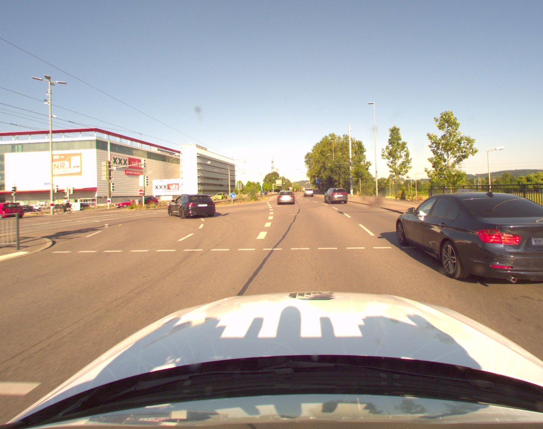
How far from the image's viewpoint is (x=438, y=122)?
19109 mm

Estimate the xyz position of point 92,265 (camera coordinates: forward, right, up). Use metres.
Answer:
(6.78, -3.83, -1.06)

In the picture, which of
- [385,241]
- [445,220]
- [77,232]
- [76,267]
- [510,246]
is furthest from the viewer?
[77,232]

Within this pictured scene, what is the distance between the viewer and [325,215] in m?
15.8

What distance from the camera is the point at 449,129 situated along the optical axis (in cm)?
1886

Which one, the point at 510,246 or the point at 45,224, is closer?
the point at 510,246

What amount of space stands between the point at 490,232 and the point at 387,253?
9.37 feet

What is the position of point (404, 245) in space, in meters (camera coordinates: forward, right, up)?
(6.92, 3.51, -0.80)

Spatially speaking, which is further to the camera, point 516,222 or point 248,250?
point 248,250

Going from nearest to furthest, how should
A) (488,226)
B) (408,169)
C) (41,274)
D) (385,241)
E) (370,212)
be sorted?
1. (488,226)
2. (41,274)
3. (385,241)
4. (370,212)
5. (408,169)

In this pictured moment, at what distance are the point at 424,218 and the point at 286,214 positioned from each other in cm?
1235

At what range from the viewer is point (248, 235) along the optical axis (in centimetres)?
988

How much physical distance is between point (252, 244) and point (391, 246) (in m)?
3.85

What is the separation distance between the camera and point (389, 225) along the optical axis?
1061 cm

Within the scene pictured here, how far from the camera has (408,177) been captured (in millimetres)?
29635

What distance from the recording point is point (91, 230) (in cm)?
1302

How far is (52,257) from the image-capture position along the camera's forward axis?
785 centimetres

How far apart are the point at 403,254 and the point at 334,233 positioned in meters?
3.45

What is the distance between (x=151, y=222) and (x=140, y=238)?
5747 mm

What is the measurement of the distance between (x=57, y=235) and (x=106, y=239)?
265cm

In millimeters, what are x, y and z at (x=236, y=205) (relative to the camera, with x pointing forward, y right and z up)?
(28286, -3206, 903)

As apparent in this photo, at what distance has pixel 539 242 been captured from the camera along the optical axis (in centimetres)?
298

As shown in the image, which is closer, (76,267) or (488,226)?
(488,226)
